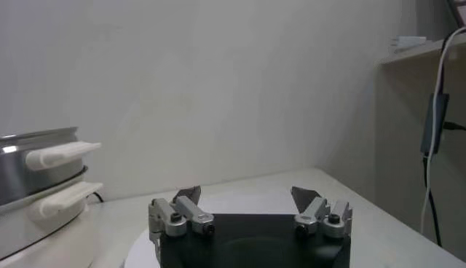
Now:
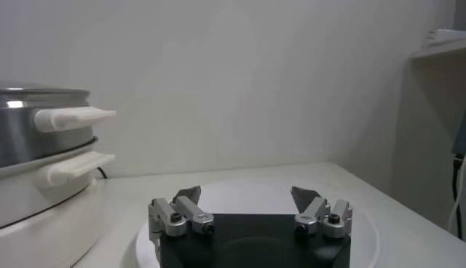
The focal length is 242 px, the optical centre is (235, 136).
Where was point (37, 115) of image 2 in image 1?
[28, 156]
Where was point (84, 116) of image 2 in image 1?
[70, 152]
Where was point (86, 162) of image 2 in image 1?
[76, 193]
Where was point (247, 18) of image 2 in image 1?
[224, 41]
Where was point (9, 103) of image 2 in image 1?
[4, 149]
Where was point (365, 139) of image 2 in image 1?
[346, 143]
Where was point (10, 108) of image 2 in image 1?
[5, 153]
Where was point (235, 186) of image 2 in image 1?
[221, 200]
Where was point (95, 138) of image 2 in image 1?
[85, 168]
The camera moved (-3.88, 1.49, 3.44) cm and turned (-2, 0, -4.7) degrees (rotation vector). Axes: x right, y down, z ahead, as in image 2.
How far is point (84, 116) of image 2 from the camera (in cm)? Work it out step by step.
Same point in image 1: (70, 152)
Lens distortion: small
Corrected for the turn = (70, 152) rotated by (2, 0, 4.7) degrees = (70, 130)
Disparity in x = 70 - 84 = -14 px
Pixels from centre = 70 - 235 = -165 px
Depth = (focal length * move right - pixels from centre * move ahead) / disparity = (242 * (-3.88) - (-165) * 3.44) / (-14) = (-938.96 - (-567.6)) / (-14) = -371.36 / (-14) = 26.5 cm
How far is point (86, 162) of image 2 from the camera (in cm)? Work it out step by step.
Same point in image 1: (76, 193)
Lens distortion: small
Corrected for the turn = (76, 193) rotated by (2, 0, 4.7) degrees = (73, 171)
Disparity in x = 73 - 86 = -13 px
Pixels from centre = 73 - 235 = -162 px
Depth = (focal length * move right - pixels from centre * move ahead) / disparity = (242 * (-3.88) - (-162) * 3.44) / (-13) = (-938.96 - (-557.28)) / (-13) = -381.68 / (-13) = 29.4 cm
